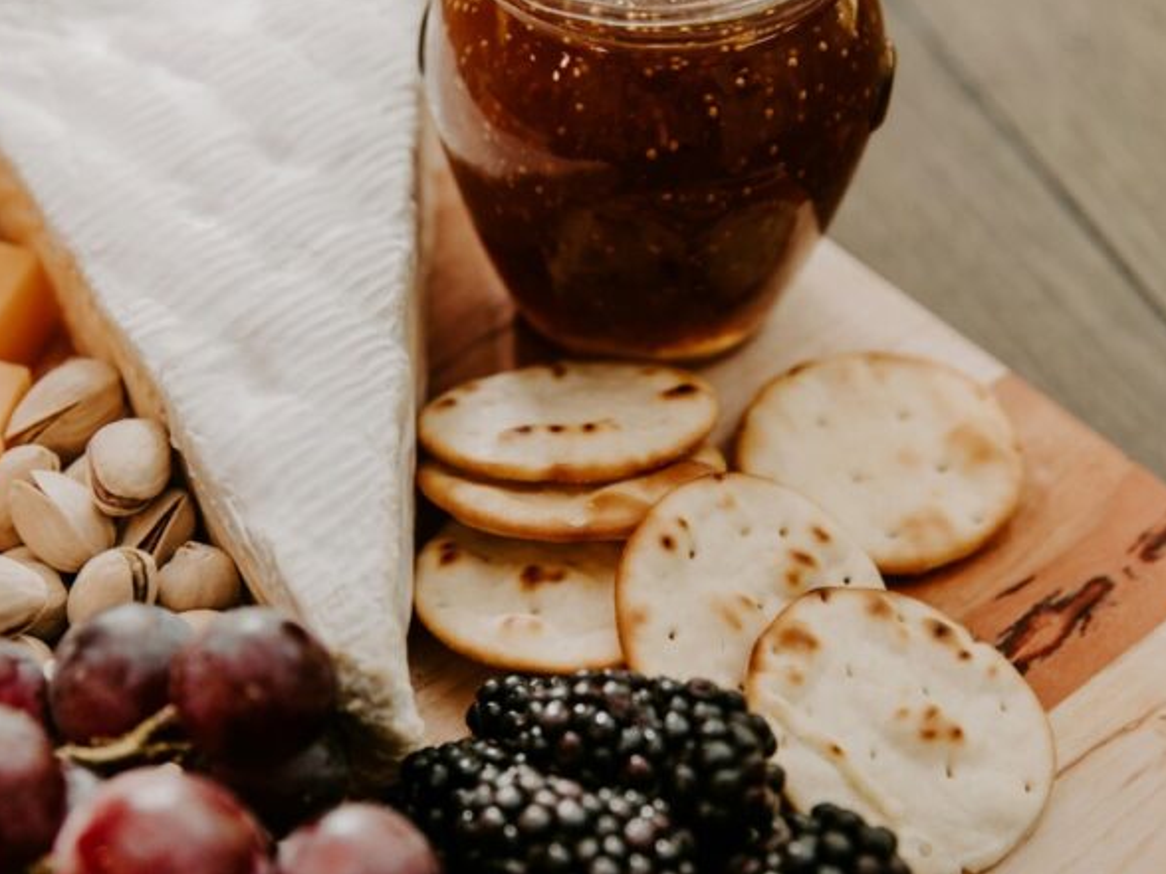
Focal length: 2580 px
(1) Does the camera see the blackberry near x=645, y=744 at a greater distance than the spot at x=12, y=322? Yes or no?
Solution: No
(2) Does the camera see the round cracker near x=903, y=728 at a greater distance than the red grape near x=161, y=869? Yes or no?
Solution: Yes
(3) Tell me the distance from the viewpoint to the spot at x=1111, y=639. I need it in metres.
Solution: The range from the camera to the spot at x=1111, y=639 is 0.291 m.
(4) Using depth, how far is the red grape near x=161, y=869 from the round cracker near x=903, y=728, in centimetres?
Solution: distance from the red grape near x=161, y=869 to the round cracker near x=903, y=728 is roughly 8.6 cm
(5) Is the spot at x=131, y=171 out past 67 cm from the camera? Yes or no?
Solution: No
